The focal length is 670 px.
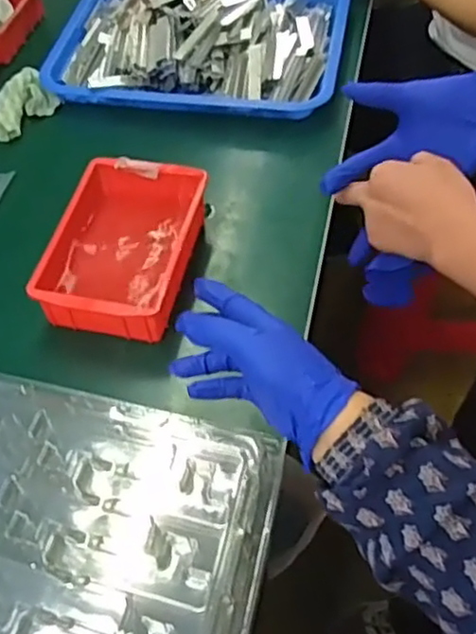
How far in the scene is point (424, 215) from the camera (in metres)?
0.538

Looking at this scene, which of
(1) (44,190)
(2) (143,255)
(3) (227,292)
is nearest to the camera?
(3) (227,292)

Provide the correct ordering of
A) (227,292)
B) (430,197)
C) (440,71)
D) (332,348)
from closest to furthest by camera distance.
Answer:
1. (227,292)
2. (430,197)
3. (440,71)
4. (332,348)

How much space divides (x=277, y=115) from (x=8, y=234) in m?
0.360

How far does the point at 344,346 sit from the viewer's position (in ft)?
4.142

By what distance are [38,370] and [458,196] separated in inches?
16.02

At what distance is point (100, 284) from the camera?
2.206 feet

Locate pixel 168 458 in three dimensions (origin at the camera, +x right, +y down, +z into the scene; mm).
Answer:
(-55, 111, 522)

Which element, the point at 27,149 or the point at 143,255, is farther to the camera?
the point at 27,149

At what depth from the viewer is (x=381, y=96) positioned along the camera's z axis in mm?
619

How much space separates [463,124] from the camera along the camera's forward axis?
2.004ft

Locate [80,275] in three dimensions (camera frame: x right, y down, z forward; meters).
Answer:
(-0.162, -0.043, 0.674)

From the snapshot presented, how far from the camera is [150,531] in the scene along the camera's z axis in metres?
0.498

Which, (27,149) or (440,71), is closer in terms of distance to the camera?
(27,149)

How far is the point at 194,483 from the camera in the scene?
1.681ft

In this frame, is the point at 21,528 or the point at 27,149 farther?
the point at 27,149

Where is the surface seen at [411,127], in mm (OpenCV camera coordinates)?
(155, -172, 623)

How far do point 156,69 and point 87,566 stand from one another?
62.1 cm

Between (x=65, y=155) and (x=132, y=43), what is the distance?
181mm

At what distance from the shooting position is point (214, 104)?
84.6cm

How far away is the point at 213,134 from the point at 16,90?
10.46 inches

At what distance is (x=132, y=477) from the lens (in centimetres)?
51.7

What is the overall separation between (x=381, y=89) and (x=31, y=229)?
39.4 cm
